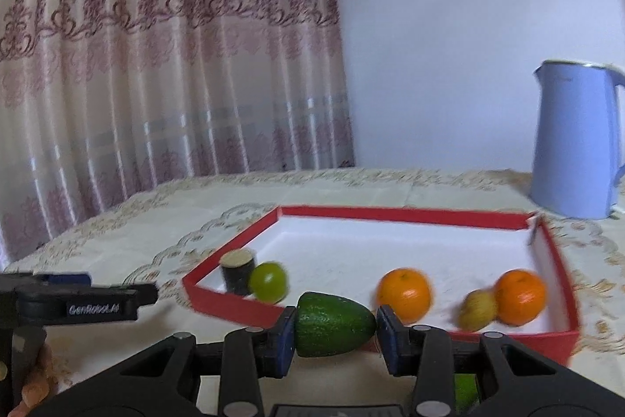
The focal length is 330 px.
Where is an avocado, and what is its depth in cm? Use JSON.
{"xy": [334, 325], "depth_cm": 12.5}
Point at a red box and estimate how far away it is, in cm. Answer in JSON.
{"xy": [560, 259], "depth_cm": 23.0}
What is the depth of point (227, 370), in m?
0.070
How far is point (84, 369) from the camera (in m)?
0.190
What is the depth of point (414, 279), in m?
0.231
